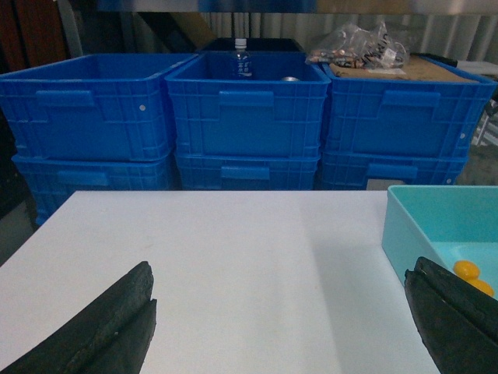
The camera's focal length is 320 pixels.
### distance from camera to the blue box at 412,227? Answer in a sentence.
The blue box at 412,227 is at a depth of 15.0 inches.

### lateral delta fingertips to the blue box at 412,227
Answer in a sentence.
The lateral shift required before the jaws line up with the blue box at 412,227 is 7.2 inches to the right.

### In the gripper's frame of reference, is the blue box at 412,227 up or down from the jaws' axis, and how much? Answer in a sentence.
The gripper's vertical error to the blue box at 412,227, expressed in its own frame, is 6.2 inches down.

